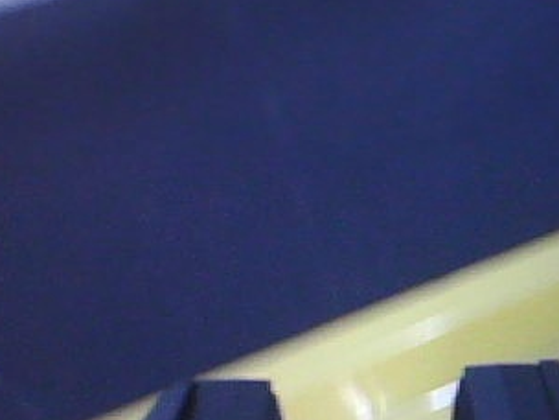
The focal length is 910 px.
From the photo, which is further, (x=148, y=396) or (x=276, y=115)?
(x=276, y=115)

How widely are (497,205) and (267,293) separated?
10.1 centimetres

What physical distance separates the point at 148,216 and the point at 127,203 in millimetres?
11

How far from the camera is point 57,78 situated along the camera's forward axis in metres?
0.41

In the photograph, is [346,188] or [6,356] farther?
[346,188]

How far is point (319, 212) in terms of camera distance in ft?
1.20

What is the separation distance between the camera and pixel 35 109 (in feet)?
1.32

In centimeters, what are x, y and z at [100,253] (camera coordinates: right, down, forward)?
(-6.9, 1.7, 35.9)

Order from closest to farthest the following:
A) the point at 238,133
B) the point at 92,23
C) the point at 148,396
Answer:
the point at 148,396
the point at 238,133
the point at 92,23

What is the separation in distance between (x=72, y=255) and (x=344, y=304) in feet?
0.35

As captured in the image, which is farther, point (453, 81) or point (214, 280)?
point (453, 81)

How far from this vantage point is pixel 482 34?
42.1cm

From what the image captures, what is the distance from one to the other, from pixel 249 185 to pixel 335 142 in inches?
1.67

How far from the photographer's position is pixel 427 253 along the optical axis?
1.155ft

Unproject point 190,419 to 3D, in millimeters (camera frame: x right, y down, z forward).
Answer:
(-10, 23, 102)

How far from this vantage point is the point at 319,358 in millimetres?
294

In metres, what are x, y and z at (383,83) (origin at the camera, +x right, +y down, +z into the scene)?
(0.047, -0.057, 0.405)

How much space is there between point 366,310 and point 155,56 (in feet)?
0.53

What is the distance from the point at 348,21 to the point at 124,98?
4.35 inches

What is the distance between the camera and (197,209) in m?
0.37

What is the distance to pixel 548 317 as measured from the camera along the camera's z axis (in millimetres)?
316

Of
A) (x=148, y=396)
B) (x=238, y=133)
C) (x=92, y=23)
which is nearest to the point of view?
(x=148, y=396)

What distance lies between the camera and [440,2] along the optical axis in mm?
434
